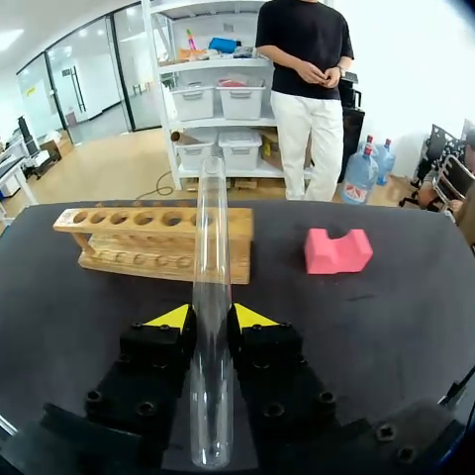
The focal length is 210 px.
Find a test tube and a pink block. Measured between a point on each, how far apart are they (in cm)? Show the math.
Test tube: at (209, 296), depth ≈ 10.5 cm
Pink block: at (336, 249), depth ≈ 23.4 cm
Difference in the image plane ≈ 15.5 cm
Depth difference = 23.4 - 10.5 = 12.9 cm
Distance = √(difference in the image plane² + depth difference²) = √(15.5² + 12.9²) = 20.2 cm
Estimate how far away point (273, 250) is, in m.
0.265
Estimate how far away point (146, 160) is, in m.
2.146
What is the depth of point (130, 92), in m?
2.587
